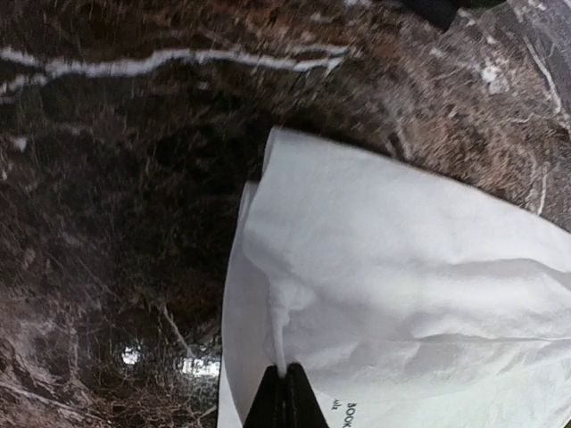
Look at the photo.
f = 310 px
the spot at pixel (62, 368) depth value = 11.5 centimetres
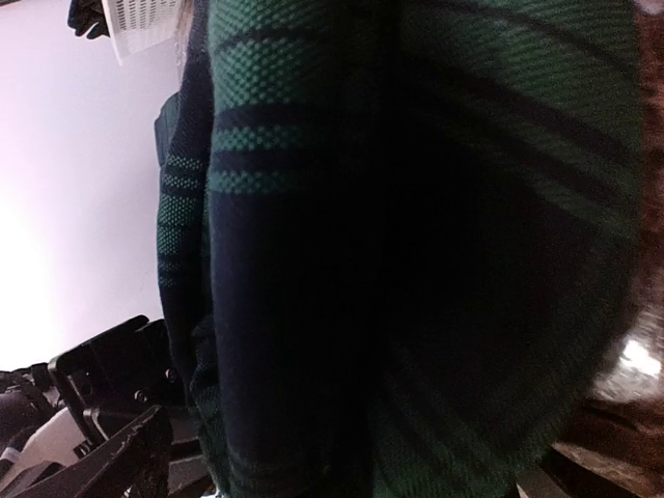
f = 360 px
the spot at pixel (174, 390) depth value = 15.2 centimetres
